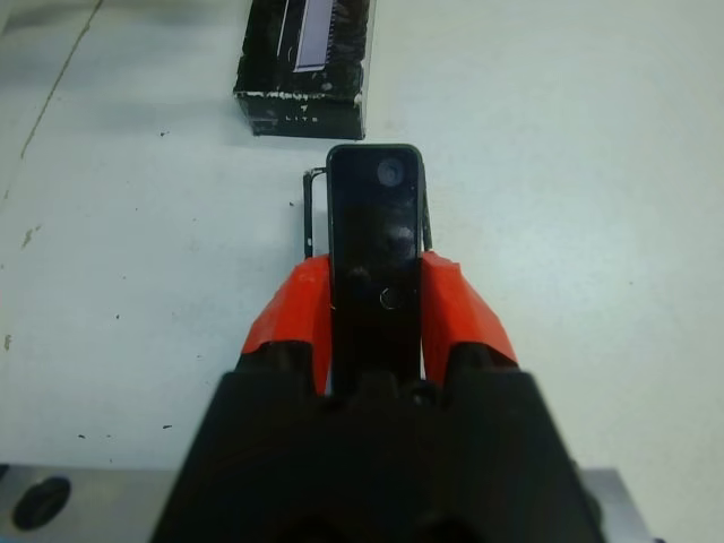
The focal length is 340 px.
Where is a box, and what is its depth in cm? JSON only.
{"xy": [302, 70], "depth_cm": 14.2}
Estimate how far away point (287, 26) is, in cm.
14.7
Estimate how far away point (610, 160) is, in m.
0.158
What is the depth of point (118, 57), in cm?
17.7
